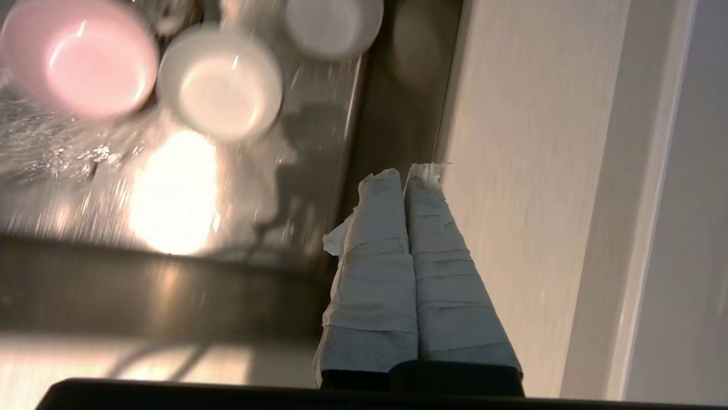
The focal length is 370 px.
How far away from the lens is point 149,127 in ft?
1.33

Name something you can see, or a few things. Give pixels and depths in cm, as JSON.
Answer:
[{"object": "pink bowl", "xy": [79, 60], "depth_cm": 37.8}]

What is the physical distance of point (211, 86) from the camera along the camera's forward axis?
0.42 meters

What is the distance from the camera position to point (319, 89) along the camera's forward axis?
464 mm

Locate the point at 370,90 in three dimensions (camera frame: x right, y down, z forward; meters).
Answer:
(0.005, -0.139, 0.438)

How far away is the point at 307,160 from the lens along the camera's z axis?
1.503 feet

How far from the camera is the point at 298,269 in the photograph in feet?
1.47

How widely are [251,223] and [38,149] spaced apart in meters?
0.22

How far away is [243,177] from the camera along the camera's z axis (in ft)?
1.43

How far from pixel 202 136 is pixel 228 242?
127 millimetres

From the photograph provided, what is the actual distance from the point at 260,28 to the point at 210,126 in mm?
135

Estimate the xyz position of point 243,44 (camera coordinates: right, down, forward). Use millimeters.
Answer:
(-143, -188, 423)

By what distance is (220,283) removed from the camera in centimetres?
41.7

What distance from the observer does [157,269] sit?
40.0cm

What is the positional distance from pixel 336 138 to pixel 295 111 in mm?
60
